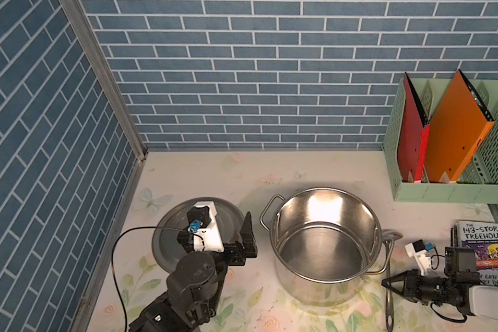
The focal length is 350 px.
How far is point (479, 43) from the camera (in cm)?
97.0
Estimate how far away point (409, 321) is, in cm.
86.5
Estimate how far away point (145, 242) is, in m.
0.993
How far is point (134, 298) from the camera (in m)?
0.893
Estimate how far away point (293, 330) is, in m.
0.850
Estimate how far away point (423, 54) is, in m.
0.991
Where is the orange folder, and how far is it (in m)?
(452, 128), 1.039 m
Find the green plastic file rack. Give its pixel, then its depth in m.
(484, 178), 1.152 m
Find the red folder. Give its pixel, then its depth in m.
(415, 119), 0.888 m
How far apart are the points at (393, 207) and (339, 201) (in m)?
0.314
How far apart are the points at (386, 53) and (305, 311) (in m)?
0.726
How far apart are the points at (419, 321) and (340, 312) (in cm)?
19.2
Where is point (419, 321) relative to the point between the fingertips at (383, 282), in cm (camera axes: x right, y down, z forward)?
8.1, 8.7, -2.8
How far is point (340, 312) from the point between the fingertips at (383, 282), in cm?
13.0
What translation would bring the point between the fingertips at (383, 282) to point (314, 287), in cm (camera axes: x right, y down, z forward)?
-17.7, 0.0, -4.2
